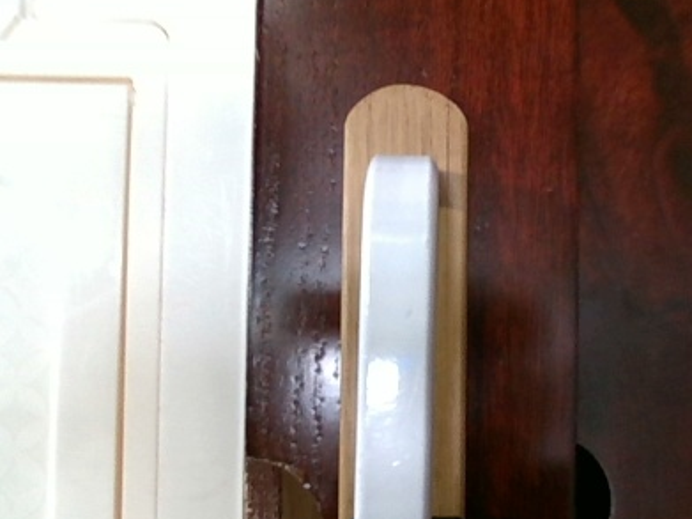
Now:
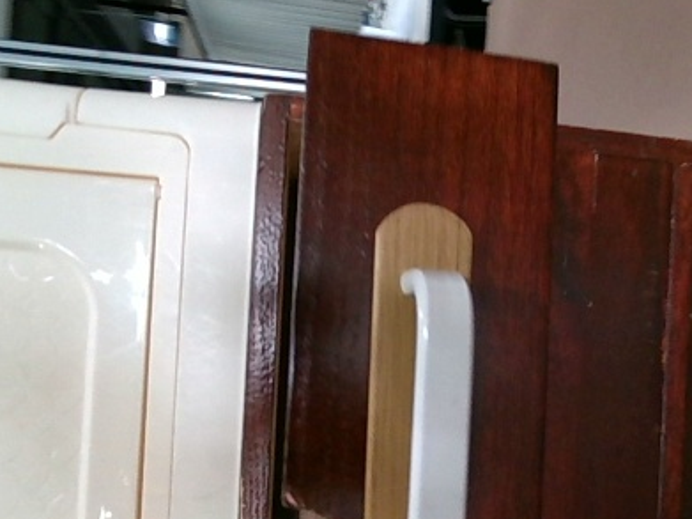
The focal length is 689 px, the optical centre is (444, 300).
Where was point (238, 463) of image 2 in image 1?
[240, 452]
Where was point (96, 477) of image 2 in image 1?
[67, 467]
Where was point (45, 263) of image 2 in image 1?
[2, 195]
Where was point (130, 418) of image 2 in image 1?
[105, 392]
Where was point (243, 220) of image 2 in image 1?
[239, 129]
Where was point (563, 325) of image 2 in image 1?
out of view
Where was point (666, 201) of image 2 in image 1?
out of view
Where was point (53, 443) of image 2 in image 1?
[18, 423]
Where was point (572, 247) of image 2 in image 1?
out of view
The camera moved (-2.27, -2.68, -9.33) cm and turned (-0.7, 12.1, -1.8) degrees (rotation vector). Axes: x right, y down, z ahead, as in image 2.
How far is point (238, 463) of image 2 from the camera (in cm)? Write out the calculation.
Same point in image 1: (240, 452)
Lens distortion: small
Corrected for the turn = (240, 452) rotated by (0.7, -12.1, 1.8) degrees = (64, 447)
Parallax in x = 64 − 238 = -174 px
Pixels from centre = 64 − 444 = -380 px
Depth = (focal length × move right − pixels from centre × move ahead) ÷ parallax = (689 × (-2.27) − (-380) × (-9.33)) ÷ (-174) = (-1564.03 − 3545.4) ÷ (-174) = -5109.43 ÷ (-174) = 29.4 cm
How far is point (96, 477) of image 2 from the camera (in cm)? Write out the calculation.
Same point in image 1: (67, 467)
Lens distortion: small
Corrected for the turn = (67, 467) rotated by (0.7, -12.1, 1.8) degrees = (-155, 468)
Parallax in x = -155 − 96 = -251 px
Pixels from centre = -155 − 444 = -599 px
Depth = (focal length × move right − pixels from centre × move ahead) ÷ parallax = (689 × (-2.27) − (-599) × (-9.33)) ÷ (-251) = (-1564.03 − 5588.67) ÷ (-251) = -7152.7 ÷ (-251) = 28.5 cm
